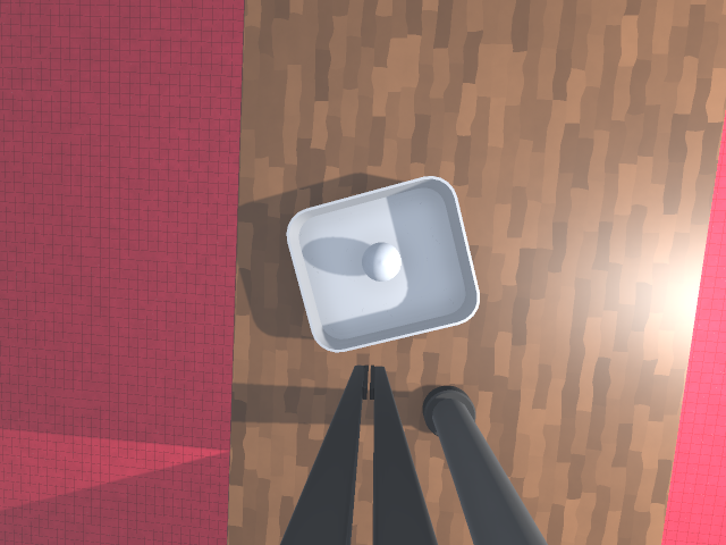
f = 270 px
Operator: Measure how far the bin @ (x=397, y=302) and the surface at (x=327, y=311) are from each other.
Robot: 0.13 m
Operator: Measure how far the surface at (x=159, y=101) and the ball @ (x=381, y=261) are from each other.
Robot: 1.66 m
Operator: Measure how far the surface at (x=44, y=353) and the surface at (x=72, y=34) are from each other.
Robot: 1.68 m
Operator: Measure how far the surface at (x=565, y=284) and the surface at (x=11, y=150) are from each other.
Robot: 2.48 m
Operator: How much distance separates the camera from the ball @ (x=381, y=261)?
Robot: 0.41 m
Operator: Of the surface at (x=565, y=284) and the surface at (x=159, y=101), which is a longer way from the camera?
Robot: The surface at (x=159, y=101)
